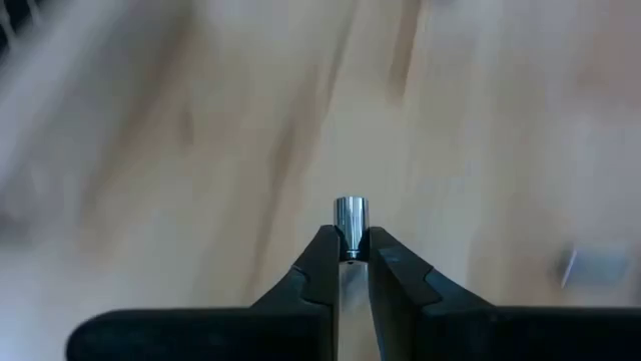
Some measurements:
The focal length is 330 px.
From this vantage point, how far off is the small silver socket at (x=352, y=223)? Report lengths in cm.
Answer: 10.3
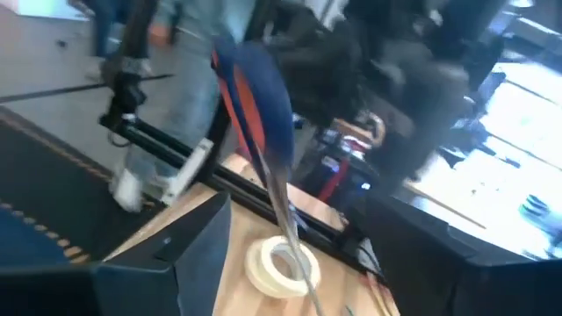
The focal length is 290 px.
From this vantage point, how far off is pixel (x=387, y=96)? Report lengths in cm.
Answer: 19.7
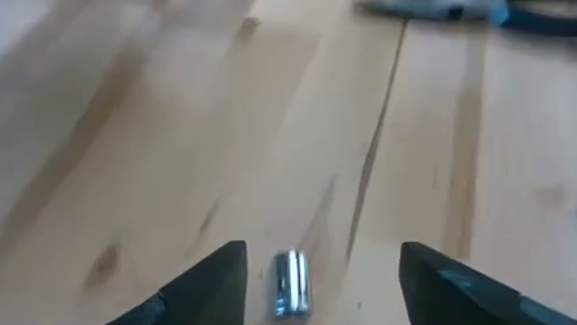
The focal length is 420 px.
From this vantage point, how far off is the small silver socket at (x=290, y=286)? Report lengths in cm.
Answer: 14.3
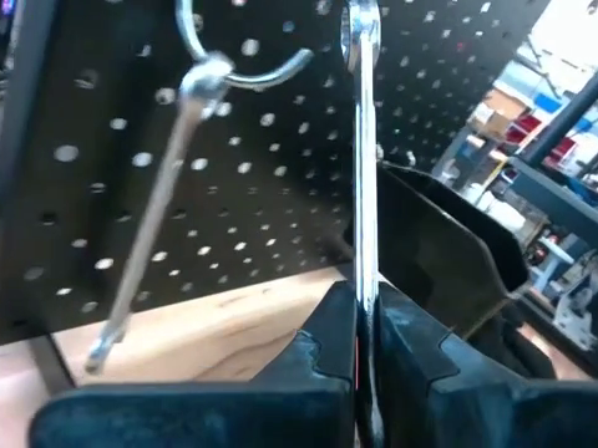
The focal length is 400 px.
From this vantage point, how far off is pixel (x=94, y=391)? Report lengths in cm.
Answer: 3.6
